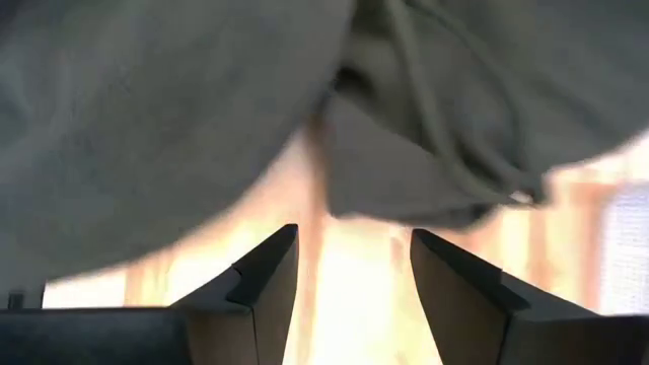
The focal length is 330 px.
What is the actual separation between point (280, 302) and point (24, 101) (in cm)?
17.4

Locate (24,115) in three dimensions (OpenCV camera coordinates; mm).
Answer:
(-148, -34, 160)

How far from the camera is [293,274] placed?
0.092 metres

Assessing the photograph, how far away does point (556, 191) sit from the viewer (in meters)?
0.236

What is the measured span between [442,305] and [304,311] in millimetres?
126

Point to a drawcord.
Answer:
[445,132]

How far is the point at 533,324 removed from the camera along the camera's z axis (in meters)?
0.053

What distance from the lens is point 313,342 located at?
0.194 m

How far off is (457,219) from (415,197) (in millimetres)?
37

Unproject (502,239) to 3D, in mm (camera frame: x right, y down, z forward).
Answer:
(120, 38, 224)

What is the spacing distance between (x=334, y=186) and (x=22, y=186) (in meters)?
0.154

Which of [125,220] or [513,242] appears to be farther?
[513,242]

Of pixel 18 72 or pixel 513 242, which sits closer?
pixel 18 72

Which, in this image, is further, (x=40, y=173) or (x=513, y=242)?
(x=513, y=242)

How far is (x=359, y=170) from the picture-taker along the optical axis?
19.0 centimetres

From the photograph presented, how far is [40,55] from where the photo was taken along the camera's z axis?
16.2 cm

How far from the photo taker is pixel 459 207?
201 millimetres

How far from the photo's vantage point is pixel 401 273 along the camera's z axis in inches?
8.16
